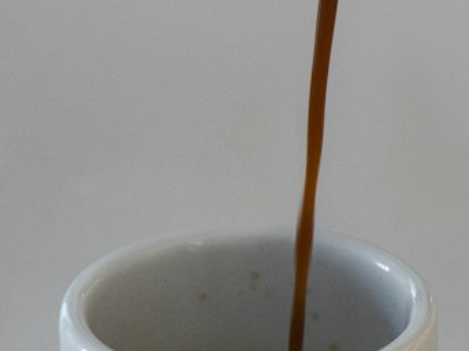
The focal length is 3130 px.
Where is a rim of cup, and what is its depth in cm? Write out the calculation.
Location: (222, 242)
Edge pixels: (62, 307), (431, 299)
Span in the image = sqrt((431 - 62)**2 + (307 - 299)**2) = 369 px
Physical span ~ 6.4 cm
Distance = focal length * physical span / span in the image = 3130 * 6.4 / 369 = 54.3 cm
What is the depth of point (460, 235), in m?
0.688
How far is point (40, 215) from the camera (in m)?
0.688
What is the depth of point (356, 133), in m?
0.741
